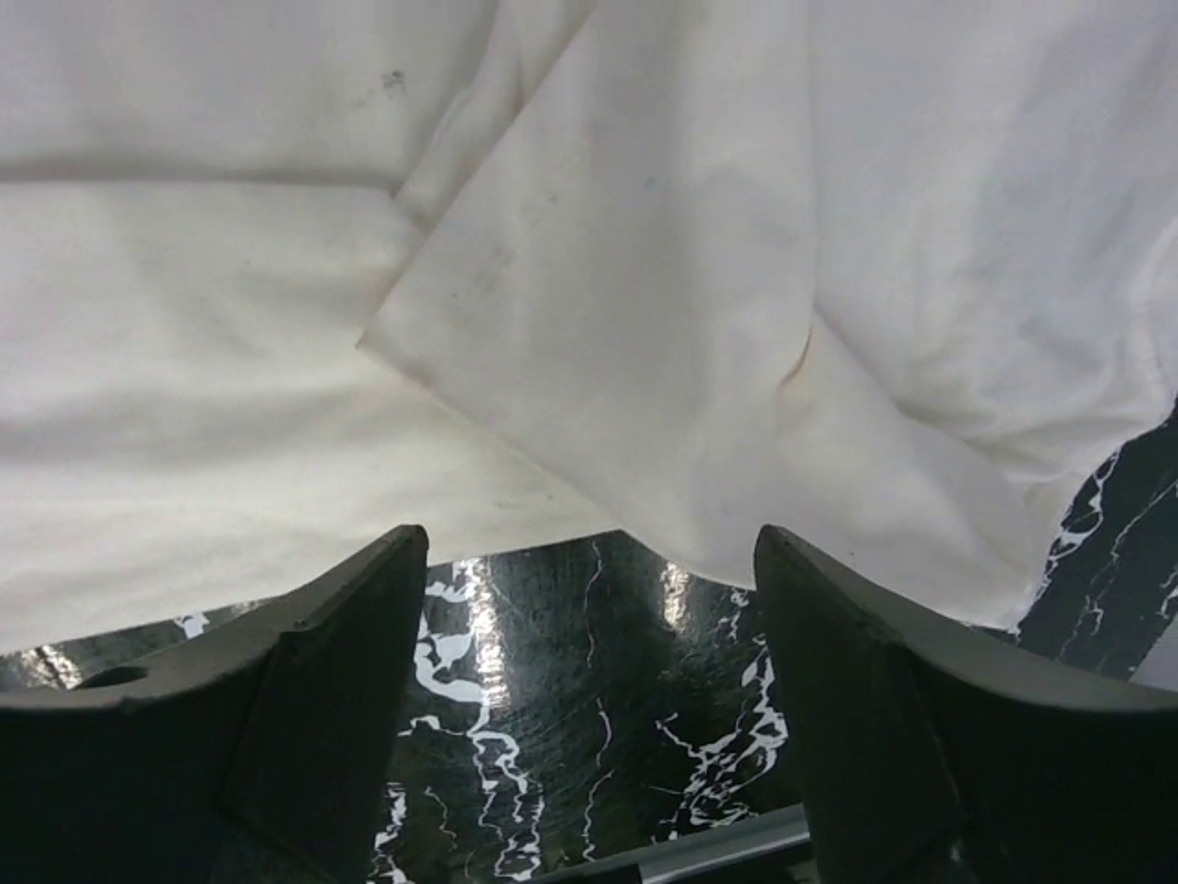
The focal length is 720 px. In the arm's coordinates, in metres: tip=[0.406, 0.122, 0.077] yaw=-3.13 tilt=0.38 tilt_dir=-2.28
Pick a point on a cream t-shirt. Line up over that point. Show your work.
Cream t-shirt: pixel (645, 277)
Going straight down, the gripper lands at: (548, 439)
Gap right in the image ≈ 0.031 m
Gap up in the image ≈ 0.033 m
Image right, in the arm's axes = (cos(yaw), sin(yaw)) = (cos(-3.13), sin(-3.13)) = (-1.000, -0.012)
Image up, in the arm's axes = (-sin(yaw), cos(yaw)) = (0.012, -1.000)
Move = gap right * image right + gap up * image up = 0.031 * (-1.000, -0.012) + 0.033 * (0.012, -1.000) = (-0.031, -0.033) m
New position = tip + move = (0.406, 0.122) + (-0.031, -0.033) = (0.375, 0.089) m
Length of the move = sqrt((-0.031)^2 + (-0.033)^2) = 0.045 m
Already lined up (within 0.02 m)? 0.045 >= 0.02, so no
